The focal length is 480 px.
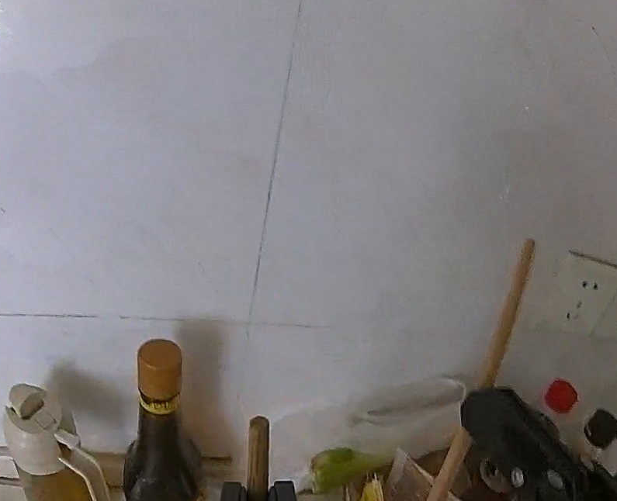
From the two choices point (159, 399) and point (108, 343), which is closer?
point (159, 399)

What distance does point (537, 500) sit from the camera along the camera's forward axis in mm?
112

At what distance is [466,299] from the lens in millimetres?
392

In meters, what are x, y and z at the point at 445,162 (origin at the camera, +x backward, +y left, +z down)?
(-0.325, -0.096, -0.065)

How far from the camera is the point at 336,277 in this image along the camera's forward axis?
1.190 feet

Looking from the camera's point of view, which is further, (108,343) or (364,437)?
(364,437)

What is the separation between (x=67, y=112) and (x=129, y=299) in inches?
5.98

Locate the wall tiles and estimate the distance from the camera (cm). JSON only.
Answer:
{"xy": [172, 154], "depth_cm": 29.3}

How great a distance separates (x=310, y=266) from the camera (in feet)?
1.160

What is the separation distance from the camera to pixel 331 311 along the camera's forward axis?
0.378 metres

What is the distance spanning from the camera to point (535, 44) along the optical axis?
0.284 meters

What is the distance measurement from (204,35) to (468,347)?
1.114 ft

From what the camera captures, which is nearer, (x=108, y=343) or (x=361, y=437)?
(x=108, y=343)

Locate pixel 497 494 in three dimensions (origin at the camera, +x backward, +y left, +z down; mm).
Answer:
(-399, -195, 227)

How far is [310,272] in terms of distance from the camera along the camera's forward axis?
357mm

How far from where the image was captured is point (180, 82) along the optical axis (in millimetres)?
271

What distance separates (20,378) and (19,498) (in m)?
0.163

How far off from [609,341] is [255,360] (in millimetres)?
388

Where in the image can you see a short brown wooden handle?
(258, 464)
